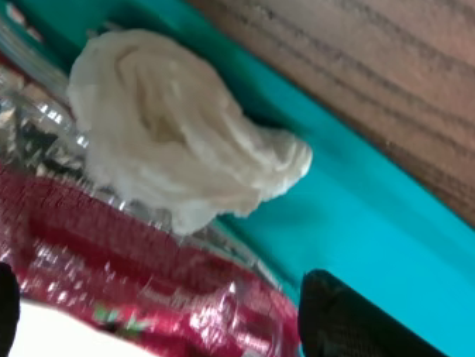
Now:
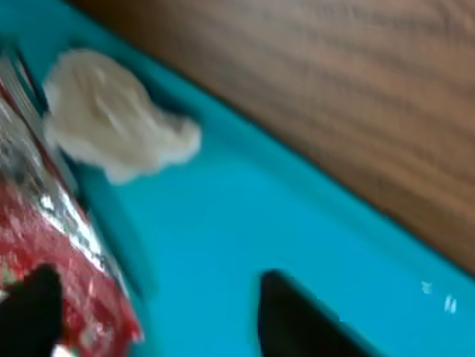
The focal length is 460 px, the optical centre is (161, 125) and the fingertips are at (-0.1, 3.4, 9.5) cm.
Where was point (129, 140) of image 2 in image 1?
[217, 171]
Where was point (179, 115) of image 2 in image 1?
[280, 132]
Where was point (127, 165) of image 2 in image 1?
[211, 205]
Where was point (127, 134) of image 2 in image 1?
[215, 163]
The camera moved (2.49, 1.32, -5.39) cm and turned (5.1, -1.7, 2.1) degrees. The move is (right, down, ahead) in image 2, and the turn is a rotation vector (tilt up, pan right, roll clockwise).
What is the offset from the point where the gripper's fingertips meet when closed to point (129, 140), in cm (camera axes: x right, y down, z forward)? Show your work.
In image 1: (217, 171)
Lens distortion: small
With the camera's turn undone = (217, 171) rotated by (-5.1, 1.7, -2.1) degrees = (234, 211)
Disparity in x = 234 - 129 = 105 px
Pixels from centre = 234 - 161 = 73 px
Depth = (focal length × move right - pixels from centre × move ahead) / disparity = (460 × 2.49 - 73 × (-5.39)) / 105 = (1145.4 - (-393.47)) / 105 = 1538.87 / 105 = 14.7 cm
Right of the camera = (x - centre x) × depth / focal length = (129 - 161) × 14.7 / 460 = -1.0 cm
Down from the camera = (y - centre y) × depth / focal length = (140 - 125) × 14.7 / 460 = 0.5 cm
Offset = (right, down, depth) - fingertips = (-1.0, 0.5, 14.7) - (-0.1, 3.4, 9.5) = (-0.9, -2.9, 5.2) cm
Would the fingertips close on that exact spot? no
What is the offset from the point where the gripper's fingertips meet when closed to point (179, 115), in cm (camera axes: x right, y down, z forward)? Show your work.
In image 1: (280, 132)
Lens distortion: small
With the camera's turn undone = (280, 132) rotated by (-5.1, 1.7, -2.1) degrees = (296, 169)
Disparity in x = 296 - 179 = 117 px
Pixels from centre = 296 - 161 = 135 px
Depth = (focal length × move right - pixels from centre × move ahead) / disparity = (460 × 2.49 - 135 × (-5.39)) / 117 = (1145.4 - (-727.65)) / 117 = 1873.05 / 117 = 16.0 cm
Right of the camera = (x - centre x) × depth / focal length = (179 - 161) × 16.0 / 460 = 0.6 cm
Down from the camera = (y - centre y) × depth / focal length = (115 - 125) × 16.0 / 460 = -0.3 cm
Offset = (right, down, depth) - fingertips = (0.6, -0.3, 16.0) - (-0.1, 3.4, 9.5) = (0.7, -3.7, 6.5) cm
Would the fingertips close on that exact spot? no
